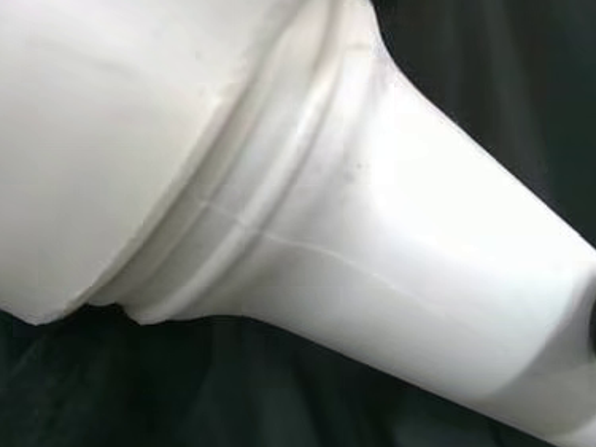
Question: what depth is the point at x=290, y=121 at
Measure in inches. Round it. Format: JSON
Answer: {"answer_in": 2}

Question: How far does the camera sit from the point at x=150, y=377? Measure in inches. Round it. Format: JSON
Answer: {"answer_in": 3}

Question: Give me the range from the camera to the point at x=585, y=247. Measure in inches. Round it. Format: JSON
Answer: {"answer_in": 4}

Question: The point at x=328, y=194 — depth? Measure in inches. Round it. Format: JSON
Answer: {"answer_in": 3}

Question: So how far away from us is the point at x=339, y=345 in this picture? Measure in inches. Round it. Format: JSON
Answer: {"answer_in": 3}

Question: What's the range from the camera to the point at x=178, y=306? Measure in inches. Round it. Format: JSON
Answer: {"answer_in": 3}

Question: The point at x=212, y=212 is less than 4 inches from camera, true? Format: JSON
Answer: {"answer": true}

